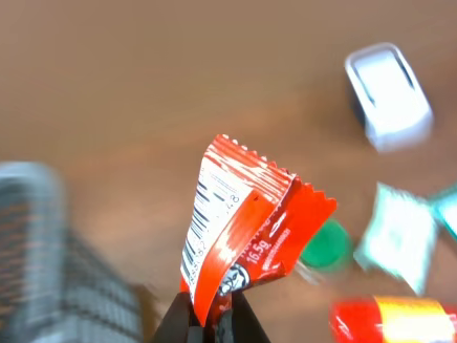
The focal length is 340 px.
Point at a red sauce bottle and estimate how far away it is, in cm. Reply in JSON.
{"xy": [382, 325], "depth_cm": 37.4}
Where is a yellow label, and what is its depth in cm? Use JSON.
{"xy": [418, 329], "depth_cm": 37.0}
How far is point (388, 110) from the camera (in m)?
0.512
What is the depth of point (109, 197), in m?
0.645
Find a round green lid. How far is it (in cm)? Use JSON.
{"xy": [326, 253], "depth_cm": 40.4}
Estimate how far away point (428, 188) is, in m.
0.496
